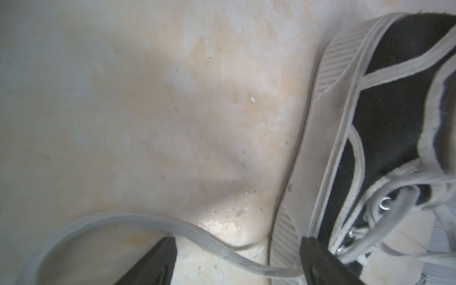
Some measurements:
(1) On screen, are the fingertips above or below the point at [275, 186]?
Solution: below
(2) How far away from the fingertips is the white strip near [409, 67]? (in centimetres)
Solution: 13.9
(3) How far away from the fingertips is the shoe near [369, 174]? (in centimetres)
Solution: 9.1
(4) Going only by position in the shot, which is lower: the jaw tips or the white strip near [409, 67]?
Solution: the jaw tips
